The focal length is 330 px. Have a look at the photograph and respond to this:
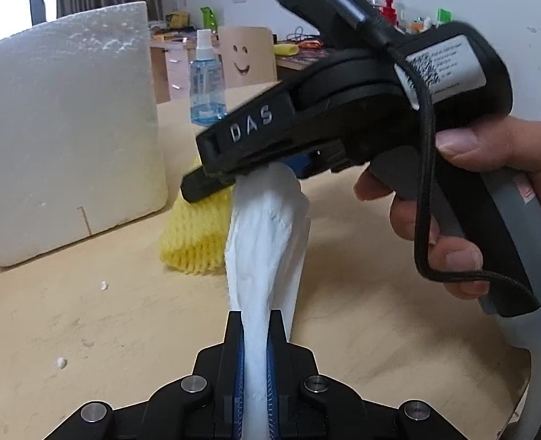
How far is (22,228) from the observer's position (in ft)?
0.610

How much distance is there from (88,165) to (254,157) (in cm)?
13.7

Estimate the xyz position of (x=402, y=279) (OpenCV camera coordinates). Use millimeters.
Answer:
(87, 38, 198)

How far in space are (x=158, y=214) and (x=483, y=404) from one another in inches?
10.28

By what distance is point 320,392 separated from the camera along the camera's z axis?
0.076 meters

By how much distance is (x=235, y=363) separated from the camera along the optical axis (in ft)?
0.290

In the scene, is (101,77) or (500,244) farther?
(101,77)

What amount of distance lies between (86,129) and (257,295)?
0.160 metres

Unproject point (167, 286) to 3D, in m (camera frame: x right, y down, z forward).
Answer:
(-0.063, 0.041, 0.190)

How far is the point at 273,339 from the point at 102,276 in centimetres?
14.6

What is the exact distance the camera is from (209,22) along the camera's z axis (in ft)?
7.040

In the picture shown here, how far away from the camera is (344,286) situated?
0.636 feet

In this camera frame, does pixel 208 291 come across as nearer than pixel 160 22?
Yes

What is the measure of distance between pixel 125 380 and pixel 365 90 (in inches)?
6.41

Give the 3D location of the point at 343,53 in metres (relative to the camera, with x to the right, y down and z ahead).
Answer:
(0.024, -0.055, 0.095)

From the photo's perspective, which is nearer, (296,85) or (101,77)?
(296,85)

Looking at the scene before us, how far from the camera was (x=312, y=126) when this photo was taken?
106 mm

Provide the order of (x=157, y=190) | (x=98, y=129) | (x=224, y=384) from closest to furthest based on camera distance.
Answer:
(x=224, y=384) → (x=98, y=129) → (x=157, y=190)

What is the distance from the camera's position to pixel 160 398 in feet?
0.230

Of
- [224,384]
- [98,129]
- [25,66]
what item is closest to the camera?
[224,384]

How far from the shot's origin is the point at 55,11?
2.322 m

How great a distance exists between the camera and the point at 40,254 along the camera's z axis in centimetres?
20.5

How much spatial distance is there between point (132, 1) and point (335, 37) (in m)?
3.747
